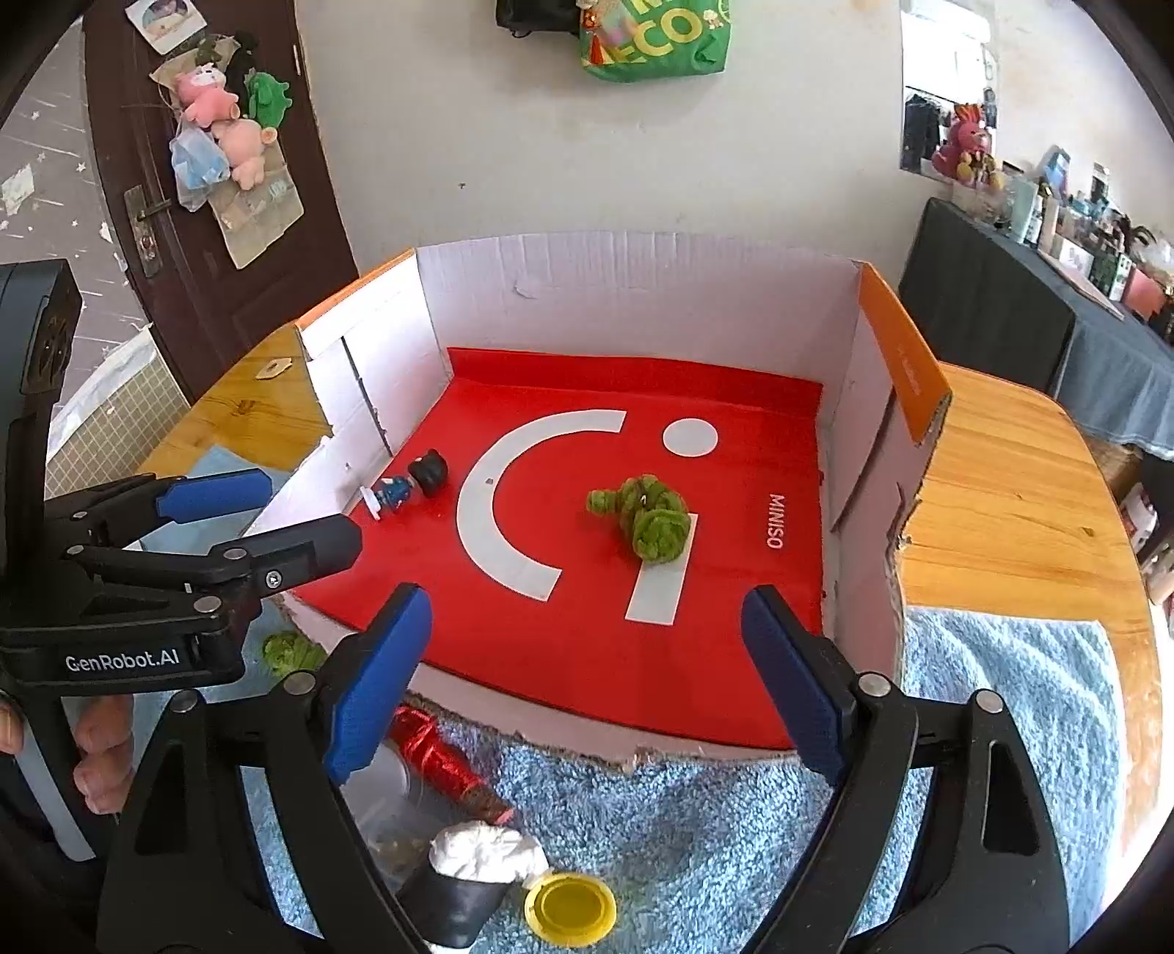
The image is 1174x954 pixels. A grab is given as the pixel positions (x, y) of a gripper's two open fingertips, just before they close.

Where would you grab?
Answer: [[580, 509], [703, 542]]

